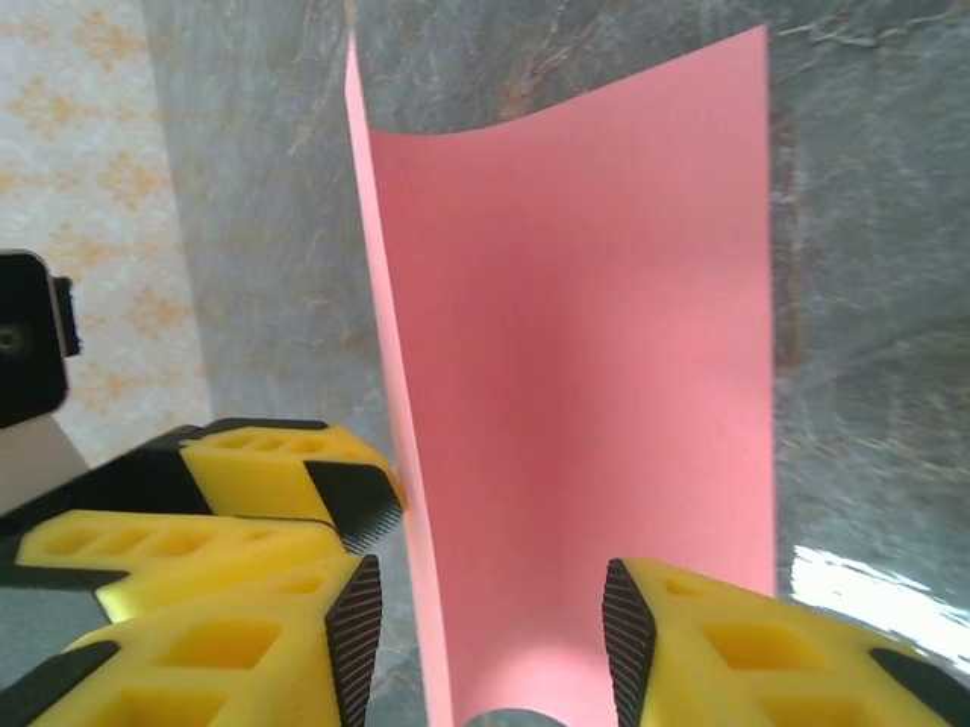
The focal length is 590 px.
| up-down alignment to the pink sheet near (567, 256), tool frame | up by 28 mm |
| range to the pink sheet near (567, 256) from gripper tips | 90 mm |
